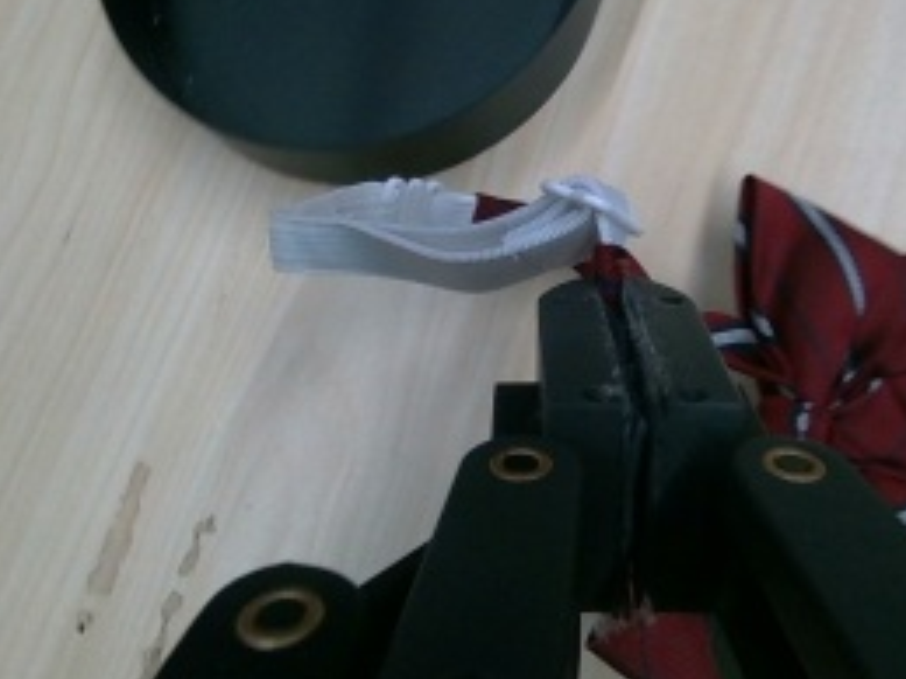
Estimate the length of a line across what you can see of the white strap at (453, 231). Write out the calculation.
True size ~ 2.0 cm
Edges: (453, 193), (455, 287)
Size in pixels = sqrt((455 - 453)**2 + (287 - 193)**2) = 94 px
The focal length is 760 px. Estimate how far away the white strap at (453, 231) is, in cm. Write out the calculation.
Depth = focal length * true size / size in pixels = 760 * 2.0 / 94 = 16.2 cm
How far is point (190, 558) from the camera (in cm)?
21.9
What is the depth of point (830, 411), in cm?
20.1
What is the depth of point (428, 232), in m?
0.158
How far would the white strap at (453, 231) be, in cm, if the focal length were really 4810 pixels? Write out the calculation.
Depth = focal length * true size / size in pixels = 4810 * 2.0 / 94 = 102.3 cm
